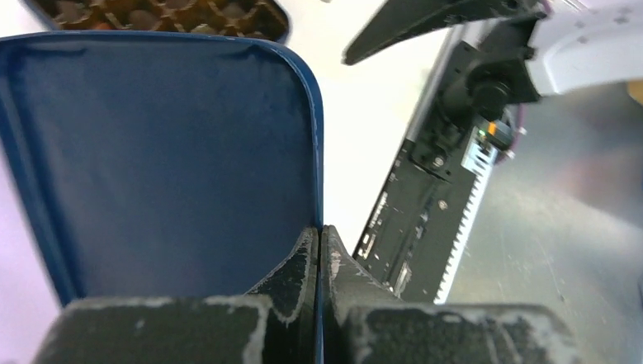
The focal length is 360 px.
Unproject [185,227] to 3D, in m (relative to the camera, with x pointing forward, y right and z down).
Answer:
(0.168, -0.064, 0.021)

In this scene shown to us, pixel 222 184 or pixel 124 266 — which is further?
pixel 124 266

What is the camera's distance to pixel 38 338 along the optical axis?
1.035 feet

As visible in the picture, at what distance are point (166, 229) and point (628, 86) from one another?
0.748m

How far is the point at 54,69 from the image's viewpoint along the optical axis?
0.153 m

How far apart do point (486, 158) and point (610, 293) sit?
278 millimetres

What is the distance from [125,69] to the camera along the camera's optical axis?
144 millimetres

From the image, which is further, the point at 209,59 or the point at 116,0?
the point at 116,0

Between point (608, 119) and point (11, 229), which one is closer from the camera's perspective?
point (11, 229)

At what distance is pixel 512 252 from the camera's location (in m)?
0.473

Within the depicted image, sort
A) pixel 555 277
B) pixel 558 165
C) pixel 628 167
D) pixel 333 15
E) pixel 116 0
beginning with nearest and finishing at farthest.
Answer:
pixel 116 0
pixel 333 15
pixel 555 277
pixel 558 165
pixel 628 167

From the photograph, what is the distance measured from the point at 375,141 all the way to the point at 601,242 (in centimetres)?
38.6

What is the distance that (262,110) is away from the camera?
138 millimetres

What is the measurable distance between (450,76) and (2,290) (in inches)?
21.22

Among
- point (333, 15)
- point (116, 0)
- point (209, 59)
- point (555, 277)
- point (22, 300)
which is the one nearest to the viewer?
point (209, 59)

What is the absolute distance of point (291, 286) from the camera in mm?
81

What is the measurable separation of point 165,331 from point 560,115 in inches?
25.43

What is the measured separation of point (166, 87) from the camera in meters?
0.143

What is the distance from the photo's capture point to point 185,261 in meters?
0.176

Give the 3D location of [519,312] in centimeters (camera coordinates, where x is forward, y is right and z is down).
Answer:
(3.3, 1.9, 1.2)

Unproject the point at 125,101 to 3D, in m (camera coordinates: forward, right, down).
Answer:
(0.150, -0.083, -0.034)

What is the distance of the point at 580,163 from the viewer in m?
0.535

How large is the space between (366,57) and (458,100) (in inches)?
8.89
